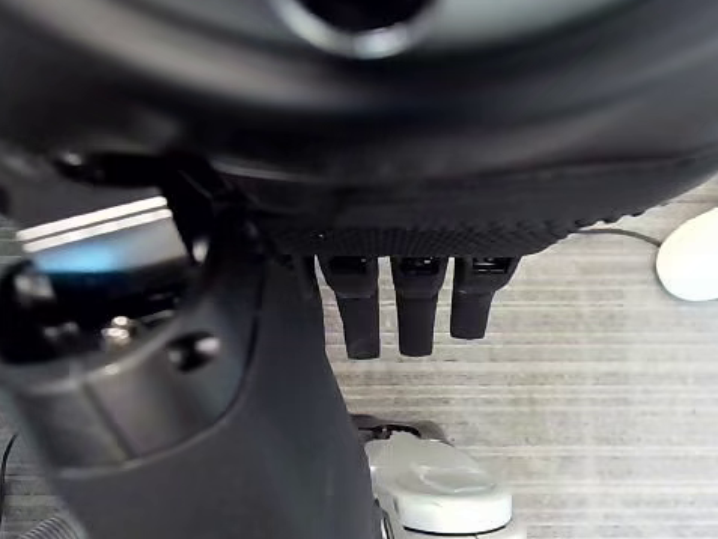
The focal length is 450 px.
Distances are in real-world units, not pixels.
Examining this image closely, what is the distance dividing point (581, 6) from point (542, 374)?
1.983ft

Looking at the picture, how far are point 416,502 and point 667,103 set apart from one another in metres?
0.273

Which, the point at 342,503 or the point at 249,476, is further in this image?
the point at 342,503

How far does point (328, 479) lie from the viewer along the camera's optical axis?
0.268 feet

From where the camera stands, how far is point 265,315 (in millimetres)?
70

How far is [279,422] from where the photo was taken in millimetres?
68

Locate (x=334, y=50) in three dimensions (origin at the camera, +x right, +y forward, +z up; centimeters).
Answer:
(-0.2, 5.0, 2.2)

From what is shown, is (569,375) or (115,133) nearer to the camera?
(115,133)

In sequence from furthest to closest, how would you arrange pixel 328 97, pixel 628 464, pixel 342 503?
pixel 628 464, pixel 342 503, pixel 328 97

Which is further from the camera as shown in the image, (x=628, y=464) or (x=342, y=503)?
(x=628, y=464)

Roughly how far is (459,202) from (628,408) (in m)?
0.634

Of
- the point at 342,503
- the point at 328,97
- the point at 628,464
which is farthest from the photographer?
the point at 628,464

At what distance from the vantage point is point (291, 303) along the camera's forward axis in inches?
3.16

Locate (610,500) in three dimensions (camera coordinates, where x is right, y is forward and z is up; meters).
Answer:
(0.330, 0.543, -0.304)

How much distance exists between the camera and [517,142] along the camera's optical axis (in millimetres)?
56

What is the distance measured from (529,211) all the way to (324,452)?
0.179 feet

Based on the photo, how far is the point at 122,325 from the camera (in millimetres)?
64

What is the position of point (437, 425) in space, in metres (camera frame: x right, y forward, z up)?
(0.105, 0.586, -0.209)

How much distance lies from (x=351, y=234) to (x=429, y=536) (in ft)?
0.837

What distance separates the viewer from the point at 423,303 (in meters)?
0.165

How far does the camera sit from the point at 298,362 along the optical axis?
0.256ft

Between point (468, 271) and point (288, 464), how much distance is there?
0.272 feet

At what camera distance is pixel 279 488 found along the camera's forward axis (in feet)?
0.221
